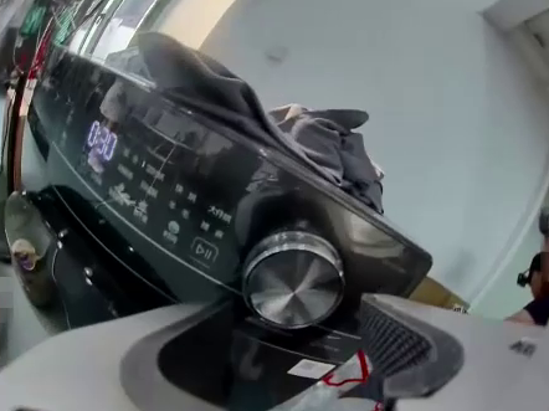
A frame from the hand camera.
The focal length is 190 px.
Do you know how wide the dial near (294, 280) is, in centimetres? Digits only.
6.0
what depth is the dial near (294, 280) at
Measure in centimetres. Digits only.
10.2
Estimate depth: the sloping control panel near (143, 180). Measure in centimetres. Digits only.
10.4
